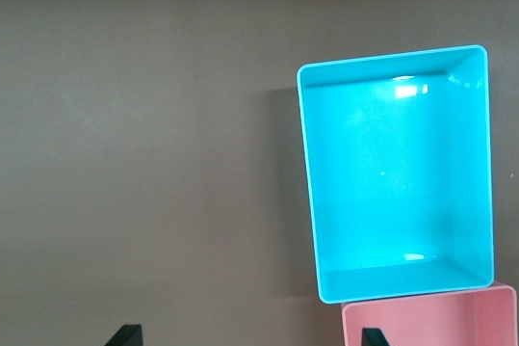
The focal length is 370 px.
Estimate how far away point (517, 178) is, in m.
0.584
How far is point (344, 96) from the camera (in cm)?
57.2
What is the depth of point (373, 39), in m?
0.559
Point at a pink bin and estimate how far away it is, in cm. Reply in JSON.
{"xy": [455, 337], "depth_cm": 62.2}
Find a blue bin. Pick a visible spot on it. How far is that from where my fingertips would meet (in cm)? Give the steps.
Where the fingertips would meet: pixel (255, 335), depth ≈ 16.4 cm
Blue bin: pixel (396, 125), depth ≈ 57.7 cm
Forward = object depth − fingertip depth = 57.7 − 16.4 = 41.3 cm
Right of the fingertips ≈ 19.2 cm
Down from the fingertips ≈ -17.5 cm
Total distance = √(forward² + right² + down²) = √(41.3² + 19.2² + (-17.5)²) = 48.8 cm
